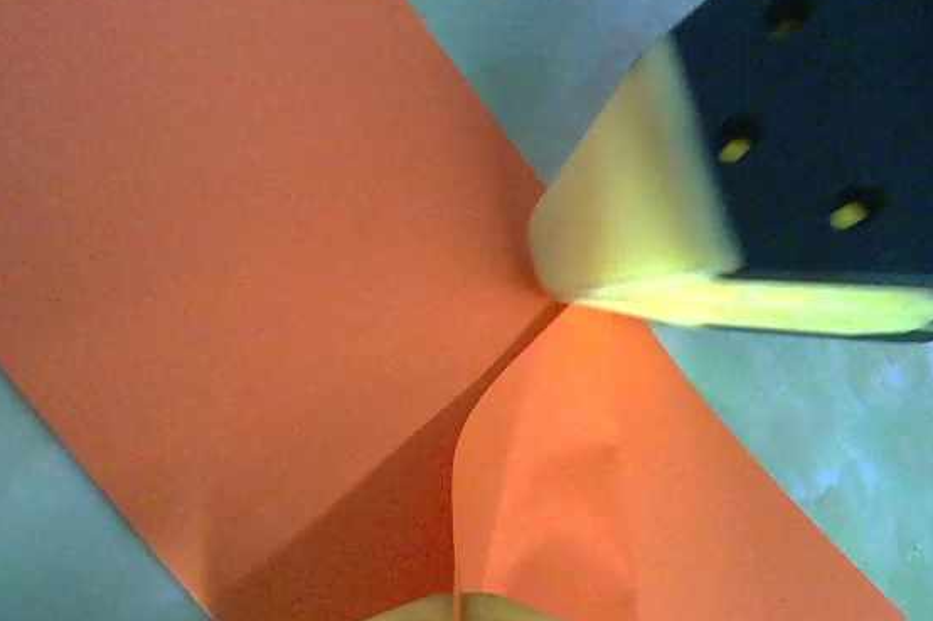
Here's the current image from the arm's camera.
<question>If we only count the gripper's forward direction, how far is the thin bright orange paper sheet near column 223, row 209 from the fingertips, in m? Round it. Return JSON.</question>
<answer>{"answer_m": 0.03}</answer>
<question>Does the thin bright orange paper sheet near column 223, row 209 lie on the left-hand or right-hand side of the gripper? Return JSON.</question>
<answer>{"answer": "left"}</answer>
